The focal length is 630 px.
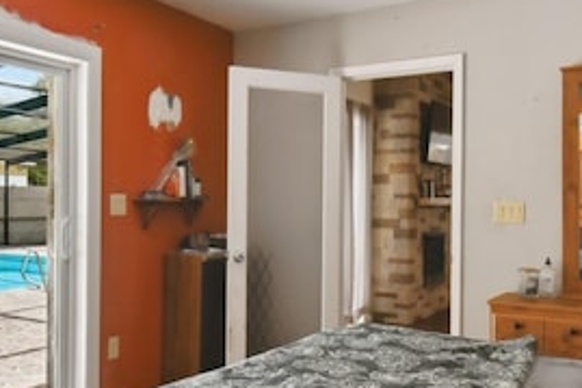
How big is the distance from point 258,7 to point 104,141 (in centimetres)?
133

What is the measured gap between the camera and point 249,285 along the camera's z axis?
3.83 meters

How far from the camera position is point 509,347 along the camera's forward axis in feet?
7.03

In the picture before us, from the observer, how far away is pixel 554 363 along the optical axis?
2014 mm

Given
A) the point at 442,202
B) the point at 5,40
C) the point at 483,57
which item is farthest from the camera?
the point at 442,202

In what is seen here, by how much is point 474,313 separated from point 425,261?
243cm

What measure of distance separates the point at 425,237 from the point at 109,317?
3445 millimetres

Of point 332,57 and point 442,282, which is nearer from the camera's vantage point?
point 332,57

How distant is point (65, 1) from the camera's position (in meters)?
3.29

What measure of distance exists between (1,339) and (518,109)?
13.5 ft

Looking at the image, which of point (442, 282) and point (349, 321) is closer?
point (349, 321)

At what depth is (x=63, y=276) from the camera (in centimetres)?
336

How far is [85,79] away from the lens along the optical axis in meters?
3.40

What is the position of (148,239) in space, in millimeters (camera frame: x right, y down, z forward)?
(-874, 280, 3822)

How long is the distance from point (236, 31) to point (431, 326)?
3.27 meters

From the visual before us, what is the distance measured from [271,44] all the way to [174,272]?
173 cm

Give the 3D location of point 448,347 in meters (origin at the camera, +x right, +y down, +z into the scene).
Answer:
(0.54, 0.53, 2.16)

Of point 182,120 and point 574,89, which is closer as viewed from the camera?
point 574,89

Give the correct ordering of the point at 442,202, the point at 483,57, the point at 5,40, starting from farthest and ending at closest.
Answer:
the point at 442,202 > the point at 483,57 > the point at 5,40

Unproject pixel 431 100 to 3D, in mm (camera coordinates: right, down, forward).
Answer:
(1338, -883, 6070)

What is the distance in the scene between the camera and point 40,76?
3.36 metres

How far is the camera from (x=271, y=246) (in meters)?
3.95

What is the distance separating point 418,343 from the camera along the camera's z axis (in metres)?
2.22
